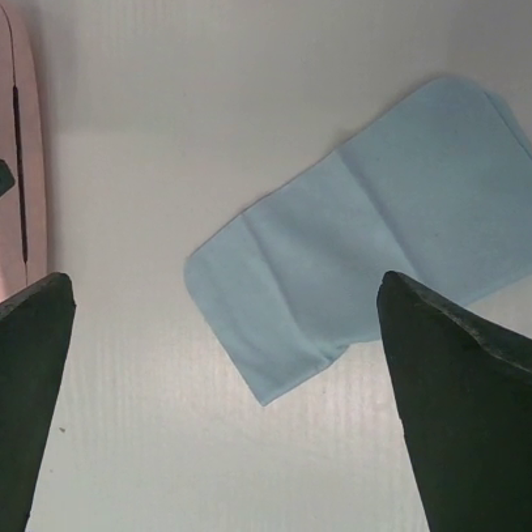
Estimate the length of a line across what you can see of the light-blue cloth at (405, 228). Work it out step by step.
Real span: about 13.4 cm
Edges: (221, 343), (531, 151)
Apparent span = sqrt((531 - 221)^2 + (343 - 151)^2) = 365 px
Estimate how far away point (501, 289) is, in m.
0.181
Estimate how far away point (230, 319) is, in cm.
22.8
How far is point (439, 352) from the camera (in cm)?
10.7
